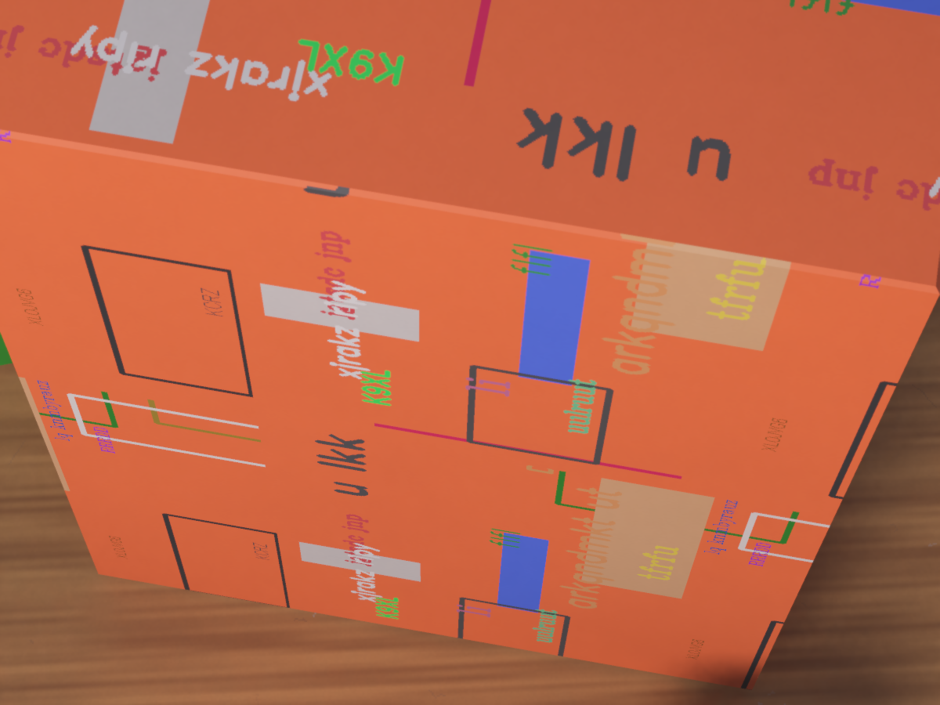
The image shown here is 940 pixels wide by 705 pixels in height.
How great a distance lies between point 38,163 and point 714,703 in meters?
0.251

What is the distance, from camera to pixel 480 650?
22.02 inches

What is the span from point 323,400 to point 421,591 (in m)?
0.106

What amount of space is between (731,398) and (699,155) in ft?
0.186

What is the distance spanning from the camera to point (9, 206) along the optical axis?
0.383 m

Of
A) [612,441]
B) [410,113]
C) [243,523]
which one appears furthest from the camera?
[243,523]

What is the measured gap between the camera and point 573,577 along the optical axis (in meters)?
0.504

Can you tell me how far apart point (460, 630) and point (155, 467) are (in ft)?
0.329

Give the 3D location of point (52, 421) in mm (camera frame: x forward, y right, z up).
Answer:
(473, -83, -14)

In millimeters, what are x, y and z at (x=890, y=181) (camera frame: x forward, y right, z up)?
(360, 63, 26)

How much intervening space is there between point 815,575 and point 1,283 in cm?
23.4

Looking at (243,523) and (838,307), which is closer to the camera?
(838,307)

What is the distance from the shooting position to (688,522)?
0.461 metres

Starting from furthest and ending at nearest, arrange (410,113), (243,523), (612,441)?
(243,523) → (612,441) → (410,113)

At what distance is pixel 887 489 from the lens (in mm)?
577

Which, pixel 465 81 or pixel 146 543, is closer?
pixel 465 81

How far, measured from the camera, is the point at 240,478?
484 mm

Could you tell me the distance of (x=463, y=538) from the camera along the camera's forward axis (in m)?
0.493

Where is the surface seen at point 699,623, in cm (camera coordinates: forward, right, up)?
(51.7, 5.0, -5.9)

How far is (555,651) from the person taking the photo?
55.5 centimetres

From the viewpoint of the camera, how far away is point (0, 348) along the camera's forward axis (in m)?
0.573

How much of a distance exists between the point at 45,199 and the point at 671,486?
0.134m
